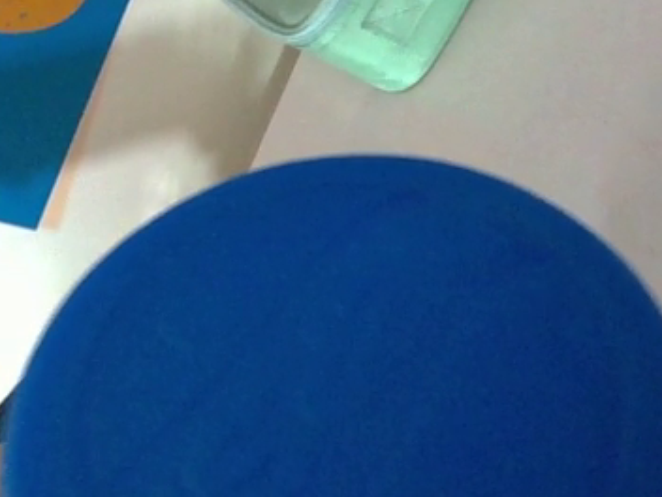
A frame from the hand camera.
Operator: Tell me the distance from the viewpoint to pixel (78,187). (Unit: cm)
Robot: 63.2 cm
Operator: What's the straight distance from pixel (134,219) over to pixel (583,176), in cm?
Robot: 43.5 cm
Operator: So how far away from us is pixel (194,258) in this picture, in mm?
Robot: 66 mm
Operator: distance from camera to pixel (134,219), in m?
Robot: 0.669 m
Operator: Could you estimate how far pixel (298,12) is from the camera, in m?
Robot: 0.430 m
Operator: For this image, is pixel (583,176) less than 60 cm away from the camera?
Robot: yes
